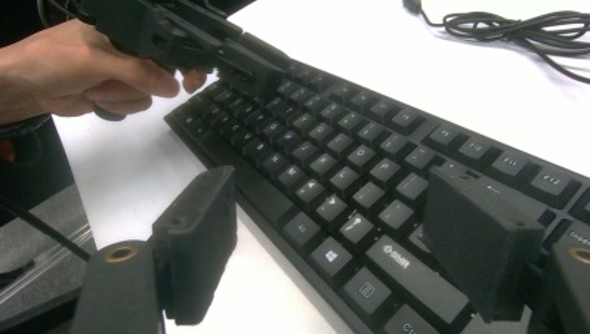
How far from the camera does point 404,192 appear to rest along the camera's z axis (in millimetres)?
168

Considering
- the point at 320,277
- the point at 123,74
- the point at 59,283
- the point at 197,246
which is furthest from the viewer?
the point at 59,283

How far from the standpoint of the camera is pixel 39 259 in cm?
117.8

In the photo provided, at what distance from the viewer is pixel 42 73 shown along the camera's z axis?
0.205m

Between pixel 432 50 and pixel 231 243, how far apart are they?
0.893 feet

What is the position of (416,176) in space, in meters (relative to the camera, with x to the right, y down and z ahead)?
(0.066, 0.005, 0.173)

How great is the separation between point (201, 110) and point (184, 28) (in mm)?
103

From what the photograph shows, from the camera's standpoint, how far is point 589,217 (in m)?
0.135

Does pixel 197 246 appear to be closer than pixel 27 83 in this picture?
Yes

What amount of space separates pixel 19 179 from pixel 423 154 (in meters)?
1.400

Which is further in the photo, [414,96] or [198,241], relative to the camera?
[414,96]

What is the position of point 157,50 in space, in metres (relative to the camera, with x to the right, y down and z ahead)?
(-0.083, -0.070, 0.195)

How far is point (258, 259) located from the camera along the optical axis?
192 mm

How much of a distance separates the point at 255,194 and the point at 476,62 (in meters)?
0.209

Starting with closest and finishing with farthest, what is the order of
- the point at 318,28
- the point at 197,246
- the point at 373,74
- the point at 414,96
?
the point at 197,246 → the point at 414,96 → the point at 373,74 → the point at 318,28

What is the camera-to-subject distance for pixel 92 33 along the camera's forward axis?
207mm

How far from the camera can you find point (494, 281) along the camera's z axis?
6.8cm

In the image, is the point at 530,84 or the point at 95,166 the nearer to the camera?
the point at 530,84

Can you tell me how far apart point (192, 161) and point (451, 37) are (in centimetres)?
25.9

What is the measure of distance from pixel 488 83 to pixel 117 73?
0.859 feet

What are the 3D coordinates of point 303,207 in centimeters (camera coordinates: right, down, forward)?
(0.5, 2.4, 18.8)

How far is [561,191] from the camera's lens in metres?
0.143

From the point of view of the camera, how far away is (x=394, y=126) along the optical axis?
0.676ft
